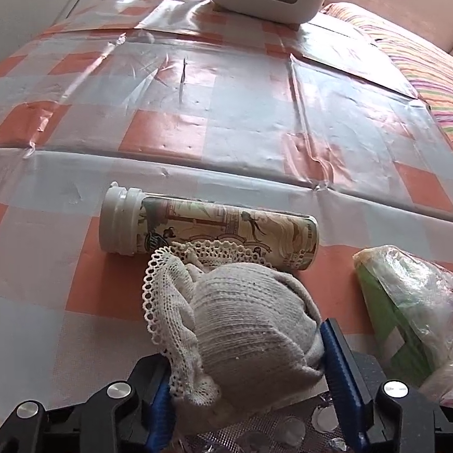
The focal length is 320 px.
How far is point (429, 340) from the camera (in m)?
0.121
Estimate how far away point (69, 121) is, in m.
0.195
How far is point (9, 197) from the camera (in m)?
0.148
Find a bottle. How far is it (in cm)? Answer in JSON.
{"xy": [139, 221], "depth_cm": 12.9}
